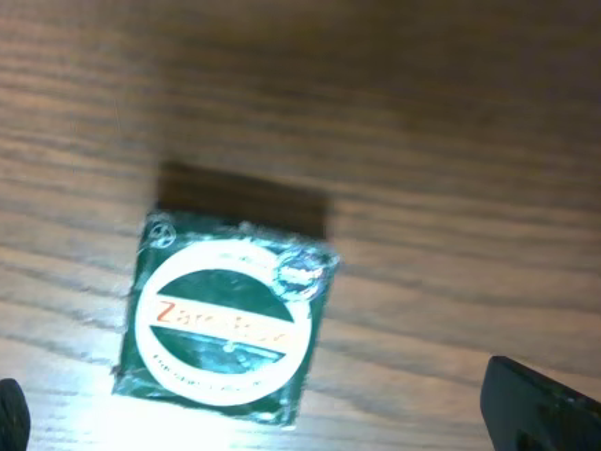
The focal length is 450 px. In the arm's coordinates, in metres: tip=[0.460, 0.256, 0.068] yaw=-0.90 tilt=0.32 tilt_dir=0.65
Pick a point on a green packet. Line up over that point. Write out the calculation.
Green packet: at (228, 294)
Where the gripper would land: (241, 340)
Error right in the image ≈ -0.005 m
Error up in the image ≈ 0.015 m
Image right, in the arm's axes = (cos(yaw), sin(yaw)) = (cos(-0.90), sin(-0.90)) = (0.622, -0.783)
Image up, in the arm's axes = (-sin(yaw), cos(yaw)) = (0.783, 0.622)
Move = error right × image right + error up × image up = -0.005 × (0.622, -0.783) + 0.015 × (0.783, 0.622) = (0.009, 0.013) m
New position = tip + move = (0.460, 0.256) + (0.009, 0.013) = (0.469, 0.269) m
Distance to move = √(0.009² + 0.013²) = 0.016 m
Lined up already (within 0.02 m)? 0.016 < 0.02, so yes
